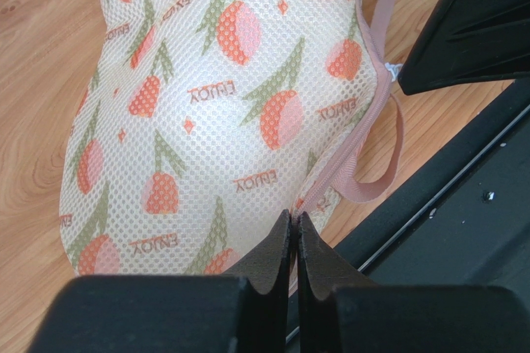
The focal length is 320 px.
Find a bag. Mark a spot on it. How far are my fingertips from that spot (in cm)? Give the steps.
Where the fingertips would meet: at (294, 220), depth: about 14.9 cm
Bag: at (198, 125), depth: about 15.6 cm
Ahead = object depth - fingertip depth = 15.6 - 14.9 = 0.7 cm
Right of the fingertips: about -4.7 cm
Down from the fingertips: about -4.6 cm
Distance = sqrt(ahead^2 + right^2 + down^2) = sqrt(0.7^2 + (-4.7)^2 + (-4.6)^2) = 6.6 cm
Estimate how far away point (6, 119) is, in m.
0.211
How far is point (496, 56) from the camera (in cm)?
13.7
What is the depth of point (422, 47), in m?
0.147
